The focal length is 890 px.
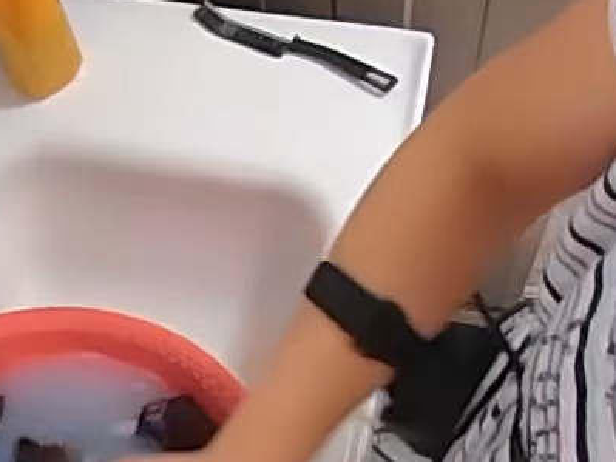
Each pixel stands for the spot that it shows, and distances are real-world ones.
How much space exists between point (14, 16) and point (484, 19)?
0.453 m

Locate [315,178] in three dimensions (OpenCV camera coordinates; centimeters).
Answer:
(0.6, -4.7, 78.6)

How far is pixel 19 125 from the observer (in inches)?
32.18

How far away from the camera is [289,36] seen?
33.09 inches

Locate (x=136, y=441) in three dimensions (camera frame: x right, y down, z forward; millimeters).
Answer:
(-134, 162, 710)

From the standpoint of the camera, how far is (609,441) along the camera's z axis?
288 mm

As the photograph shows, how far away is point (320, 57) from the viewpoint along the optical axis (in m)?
0.827

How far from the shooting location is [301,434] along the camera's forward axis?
0.448m

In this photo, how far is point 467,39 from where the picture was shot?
0.911 meters

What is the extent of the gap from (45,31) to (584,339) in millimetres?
577

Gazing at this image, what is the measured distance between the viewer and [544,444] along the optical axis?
0.317 m

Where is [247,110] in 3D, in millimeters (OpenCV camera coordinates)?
(-56, -112, 820)

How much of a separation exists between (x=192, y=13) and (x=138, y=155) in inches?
6.31

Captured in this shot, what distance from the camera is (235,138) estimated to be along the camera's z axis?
2.658 ft

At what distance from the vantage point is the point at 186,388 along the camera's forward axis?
0.729 m
